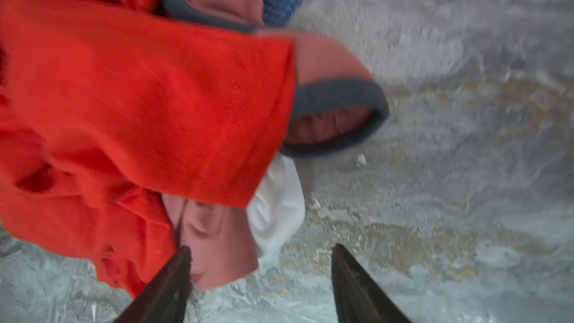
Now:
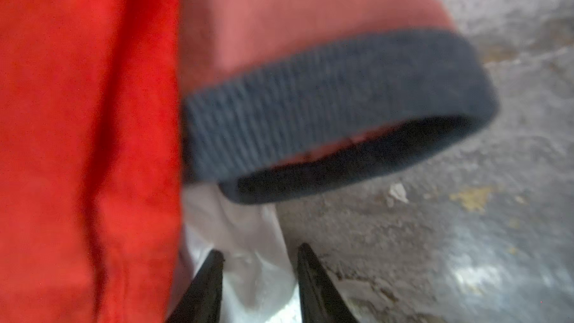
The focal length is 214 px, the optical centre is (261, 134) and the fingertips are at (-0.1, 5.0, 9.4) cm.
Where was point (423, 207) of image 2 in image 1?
[373, 166]
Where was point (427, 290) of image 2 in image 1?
[375, 210]
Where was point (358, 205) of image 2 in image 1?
[341, 167]
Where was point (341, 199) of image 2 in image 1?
[332, 164]
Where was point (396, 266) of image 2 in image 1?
[360, 198]
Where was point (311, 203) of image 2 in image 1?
[315, 168]
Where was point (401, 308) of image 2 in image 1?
[363, 221]
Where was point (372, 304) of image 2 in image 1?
[348, 222]
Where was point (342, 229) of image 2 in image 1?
[332, 181]
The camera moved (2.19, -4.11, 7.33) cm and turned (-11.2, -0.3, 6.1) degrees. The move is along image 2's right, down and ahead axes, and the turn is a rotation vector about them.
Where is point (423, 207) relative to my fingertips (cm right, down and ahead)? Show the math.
Same point in image 1: (373, 166)
Lens distortion: small
With the camera's turn undone = (373, 166) rotated by (11.2, 0.3, -6.1) degrees = (374, 112)
Shift in y = 112 - 207 = -95 px
Pixels from centre = 112 - 134 = -22 px
Depth = (focal length × move down - pixels from centre × move ahead) / shift = (214 × (-4.11) - (-22) × 7.33) / (-95) = (-879.54 - (-161.26)) / (-95) = -718.28 / (-95) = 7.6 cm
Right of the camera ≈ 5.7 cm
Down from the camera ≈ 2.4 cm
From the fingertips = (right, down, depth) - fingertips = (5.7, 2.4, 7.6) - (-0.1, 5.0, 9.4) = (5.8, -2.6, -1.8) cm
Between the fingers? no
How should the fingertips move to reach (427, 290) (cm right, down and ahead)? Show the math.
Same point in image 1: (375, 210)
Lens distortion: small
With the camera's turn undone = (375, 210) rotated by (11.2, 0.3, -6.1) degrees = (377, 154)
Shift in y = 154 - 290 = -136 px
Pixels from centre = 154 - 134 = 20 px
Depth = (focal length × move down - pixels from centre × move ahead) / shift = (214 × (-4.11) - 20 × 7.33) / (-136) = (-879.54 - 146.6) / (-136) = -1026.14 / (-136) = 7.5 cm
Right of the camera ≈ 5.8 cm
Down from the camera ≈ 5.2 cm
From the fingertips = (right, down, depth) - fingertips = (5.8, 5.2, 7.5) - (-0.1, 5.0, 9.4) = (5.9, 0.2, -1.9) cm
Between the fingers? no
